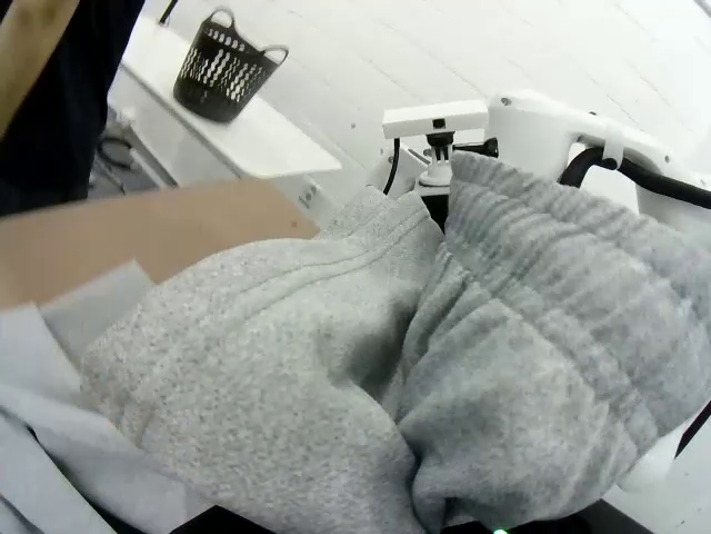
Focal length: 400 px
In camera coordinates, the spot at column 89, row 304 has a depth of 0.334 m.
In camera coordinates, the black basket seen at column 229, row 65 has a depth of 0.807 m.
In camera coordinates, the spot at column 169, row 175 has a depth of 2.044 m.
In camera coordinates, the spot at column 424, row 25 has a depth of 1.527 m.
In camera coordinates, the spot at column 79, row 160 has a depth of 0.503 m.
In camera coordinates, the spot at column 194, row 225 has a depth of 0.542 m.
